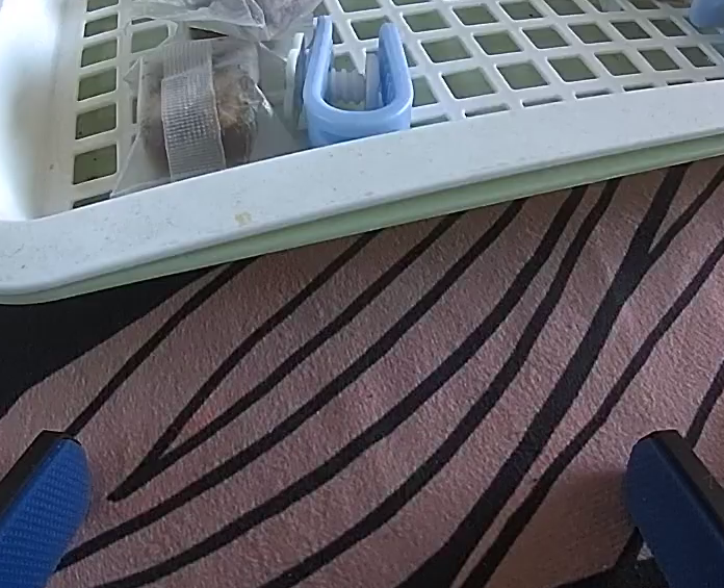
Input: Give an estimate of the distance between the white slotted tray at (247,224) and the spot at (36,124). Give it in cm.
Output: 8.5 cm.
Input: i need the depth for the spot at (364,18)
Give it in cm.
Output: 17.3 cm.
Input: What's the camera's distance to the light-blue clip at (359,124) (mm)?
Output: 119 mm.
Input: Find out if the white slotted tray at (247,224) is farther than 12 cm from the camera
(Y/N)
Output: N.
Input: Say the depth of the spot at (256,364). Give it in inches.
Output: 5.0 in.
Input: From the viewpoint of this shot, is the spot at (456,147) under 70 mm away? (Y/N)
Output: N.
